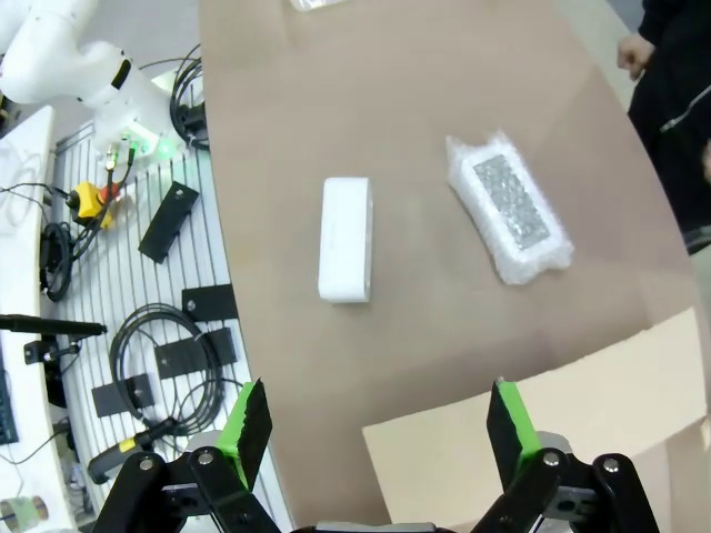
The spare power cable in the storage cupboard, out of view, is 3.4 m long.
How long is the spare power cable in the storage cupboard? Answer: The spare power cable is 3.4 m long.
When you look at this picture and think about how far things are from the camera, which would you say is nearer, the cardboard box located at (433,468) or the surface at (188,32)? Answer: cardboard box located at (433,468)
The surface at (223,157) is less than 40 cm from camera, true? True or false? Answer: False.
How far away does the surface at (232,72) sit from the point where this was shot, in cm? Just the number. Answer: 57
I'd like the distance from the camera to the surface at (473,223). Answer in cm. Just the number. Answer: 47
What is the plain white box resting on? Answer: The plain white box is resting on the brown tabletop.
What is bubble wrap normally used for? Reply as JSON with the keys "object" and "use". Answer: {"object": "bubble wrap", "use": "protecting items from damage during shipping or storage"}
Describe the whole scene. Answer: A gripper with green-lined fingers reaches over a brown table holding a white box, a package in clear wrapping and the flaps of a cardboard box. To the left, a white robot arm stands by a ribbed metal surface with coiled black cables and dark plates. Part of a person in dark clothes can be seen at the upper right.
